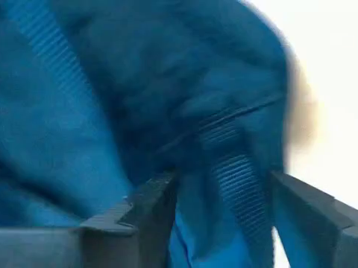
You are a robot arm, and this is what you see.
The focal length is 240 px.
what is distance between the spot at pixel x=146, y=41 and the webbing strap located at x=236, y=179
Report lengths in cm.
=> 7.2
Answer this for the image: the spot at pixel x=78, y=198 closer to the camera than the spot at pixel x=221, y=178? (Y/N)
=> N
Checking: how far is the webbing strap located at x=236, y=179 from my camera right now, in cm?
=> 10.7
How far off is the spot at pixel x=146, y=41 from whoever took this picture, in cm?
=> 10.5
